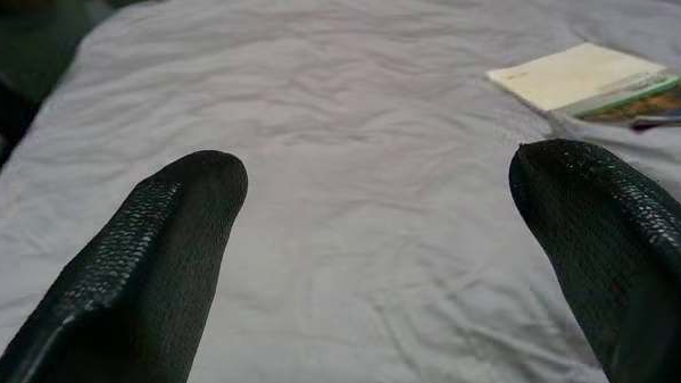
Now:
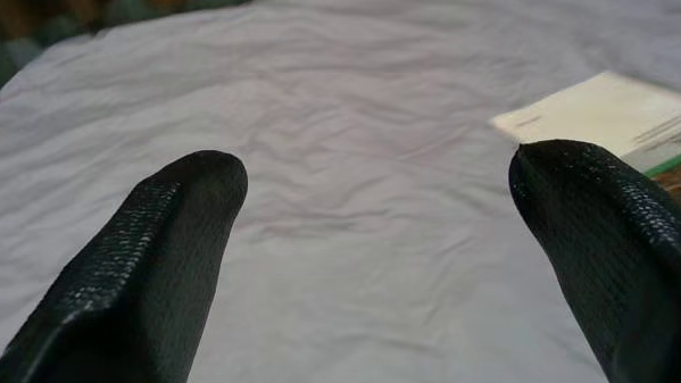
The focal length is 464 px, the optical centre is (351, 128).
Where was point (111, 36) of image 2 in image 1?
[175, 2]
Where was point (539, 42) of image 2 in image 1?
[537, 20]
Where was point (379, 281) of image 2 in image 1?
[383, 171]
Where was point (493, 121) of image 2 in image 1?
[488, 74]
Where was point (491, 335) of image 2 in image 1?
[463, 205]
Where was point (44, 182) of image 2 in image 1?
[125, 103]
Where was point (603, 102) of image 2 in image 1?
[581, 63]
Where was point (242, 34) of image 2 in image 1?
[285, 5]
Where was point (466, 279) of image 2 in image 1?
[450, 172]
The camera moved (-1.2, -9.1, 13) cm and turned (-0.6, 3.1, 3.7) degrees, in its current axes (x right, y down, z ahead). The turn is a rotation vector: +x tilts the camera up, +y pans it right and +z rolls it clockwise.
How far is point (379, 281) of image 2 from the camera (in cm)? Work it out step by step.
Same point in image 1: (383, 171)
Lens distortion: small
Corrected for the turn = (383, 171) rotated by (0.6, -3.1, -3.7) degrees = (360, 165)
Shift in y = 165 - 281 = -116 px
Pixels from centre = 165 - 128 = 37 px
Depth = (focal length * move down - pixels from centre * move ahead) / shift = (464 * (-9.1) - 37 * 13) / (-116) = (-4222.4 - 481) / (-116) = -4703.4 / (-116) = 40.5 cm
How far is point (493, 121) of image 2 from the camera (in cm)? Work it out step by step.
Same point in image 1: (488, 74)
Lens distortion: small
Corrected for the turn = (488, 74) rotated by (0.6, -3.1, -3.7) degrees = (457, 62)
Shift in y = 62 - 121 = -59 px
Pixels from centre = 62 - 128 = -66 px
Depth = (focal length * move down - pixels from centre * move ahead) / shift = (464 * (-9.1) - (-66) * 13) / (-59) = (-4222.4 - (-858)) / (-59) = -3364.4 / (-59) = 57.0 cm
